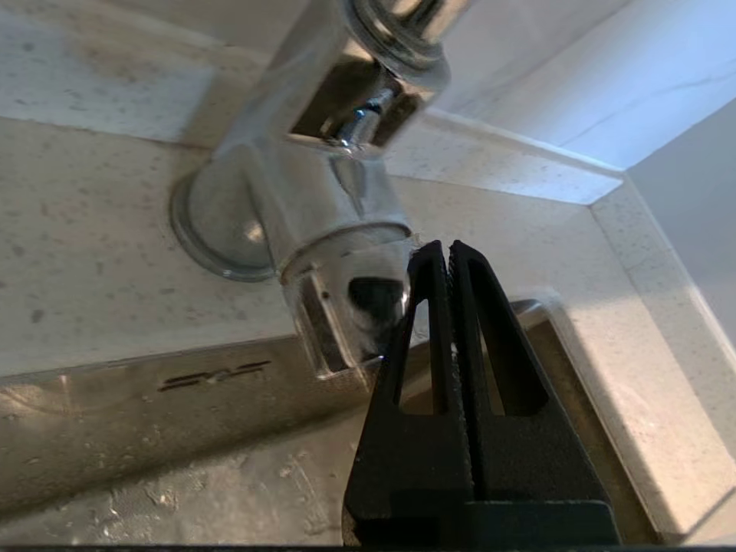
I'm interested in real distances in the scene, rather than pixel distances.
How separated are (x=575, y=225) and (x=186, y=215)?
1.231ft

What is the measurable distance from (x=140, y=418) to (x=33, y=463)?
50mm

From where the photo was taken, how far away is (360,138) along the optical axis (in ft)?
0.510

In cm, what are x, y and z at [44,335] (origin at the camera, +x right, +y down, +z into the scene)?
(-9.6, 1.8, 15.5)

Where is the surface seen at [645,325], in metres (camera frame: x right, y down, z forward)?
(0.259, 0.046, 0.442)

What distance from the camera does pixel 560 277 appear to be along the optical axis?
38.8 centimetres

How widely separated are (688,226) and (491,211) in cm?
21.9

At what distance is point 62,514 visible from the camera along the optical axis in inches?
12.27

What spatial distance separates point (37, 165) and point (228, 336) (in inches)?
3.42

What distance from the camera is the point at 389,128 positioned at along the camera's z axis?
156mm

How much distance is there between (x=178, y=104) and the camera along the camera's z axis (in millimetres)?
204

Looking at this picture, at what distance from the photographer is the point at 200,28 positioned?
18.4 cm

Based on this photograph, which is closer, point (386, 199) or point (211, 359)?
point (386, 199)

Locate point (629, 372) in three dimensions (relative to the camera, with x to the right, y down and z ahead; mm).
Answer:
(207, 76, 378)

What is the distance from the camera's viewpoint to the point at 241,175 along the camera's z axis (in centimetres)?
17.1

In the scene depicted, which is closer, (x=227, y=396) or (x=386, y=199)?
(x=386, y=199)

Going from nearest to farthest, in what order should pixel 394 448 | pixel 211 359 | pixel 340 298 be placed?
pixel 394 448 < pixel 340 298 < pixel 211 359

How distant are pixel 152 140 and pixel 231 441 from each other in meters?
0.238

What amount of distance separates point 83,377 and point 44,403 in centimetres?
2.2

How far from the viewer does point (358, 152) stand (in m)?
0.158

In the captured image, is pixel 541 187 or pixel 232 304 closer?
pixel 232 304

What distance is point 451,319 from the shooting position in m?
0.103

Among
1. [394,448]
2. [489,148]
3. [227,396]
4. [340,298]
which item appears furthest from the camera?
[489,148]
